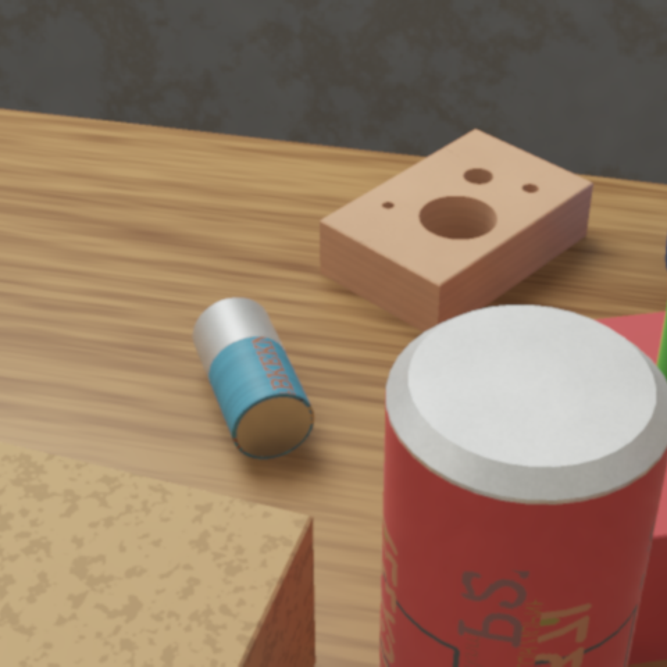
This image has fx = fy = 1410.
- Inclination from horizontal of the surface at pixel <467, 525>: 90 degrees
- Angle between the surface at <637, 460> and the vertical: 45 degrees
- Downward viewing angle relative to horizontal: 39 degrees
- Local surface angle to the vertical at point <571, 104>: 0 degrees
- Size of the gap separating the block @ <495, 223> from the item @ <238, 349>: 4 cm
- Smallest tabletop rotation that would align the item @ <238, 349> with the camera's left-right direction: 72 degrees
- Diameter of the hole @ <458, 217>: 3 cm
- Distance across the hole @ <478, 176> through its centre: 1 cm
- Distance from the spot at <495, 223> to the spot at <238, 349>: 12 cm
